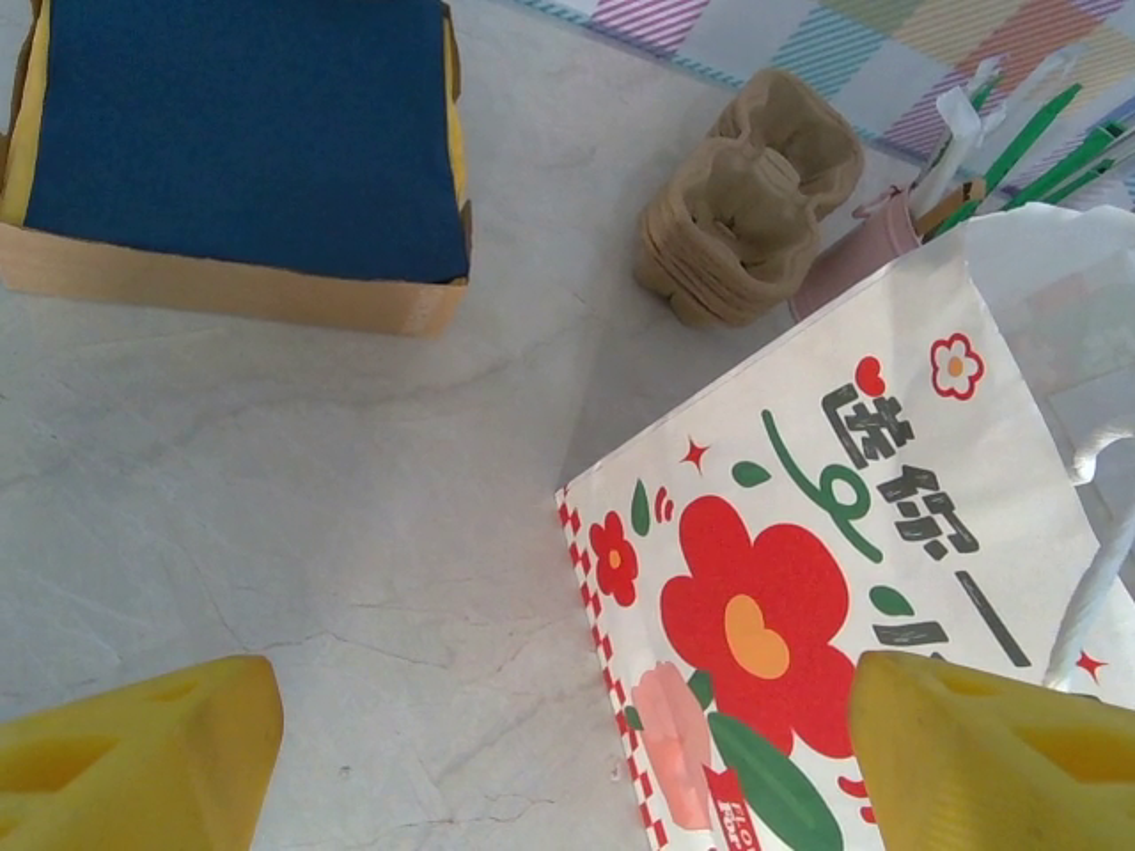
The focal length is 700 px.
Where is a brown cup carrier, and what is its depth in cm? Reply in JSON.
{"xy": [770, 187], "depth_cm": 46.2}
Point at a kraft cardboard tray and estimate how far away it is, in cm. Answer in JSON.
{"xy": [41, 265], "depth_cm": 30.1}
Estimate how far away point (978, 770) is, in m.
0.07
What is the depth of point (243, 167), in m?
0.35
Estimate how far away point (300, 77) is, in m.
0.38
